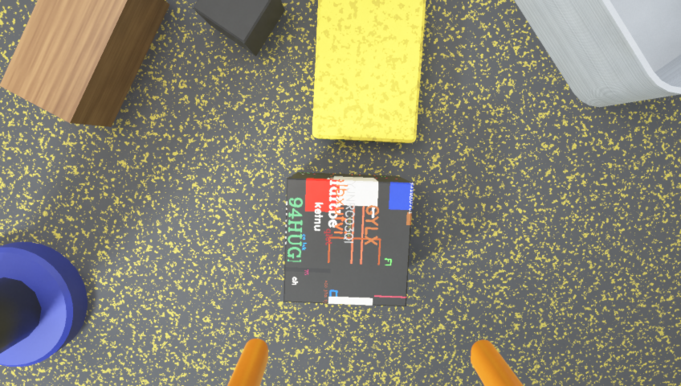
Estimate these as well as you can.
* **planar gripper move to the cube located at (242, 19):** 69 millimetres to the left, 137 millimetres up
* **fingers-to-sponge located at (368, 70) vertical offset, tool frame:** 107 millimetres up
* **fingertip advance needed to reach the sponge located at (368, 70):** 154 millimetres
* **remaining gripper advance to pixel (247, 241):** 184 millimetres
* **the block located at (83, 55) lateral offset relative to the gripper:** 165 millimetres to the left
* **Cam-frame end effector up/down to face the block located at (83, 55):** up
* **required vertical fingertip shift to the box located at (347, 239), wrist frame:** 5 millimetres up
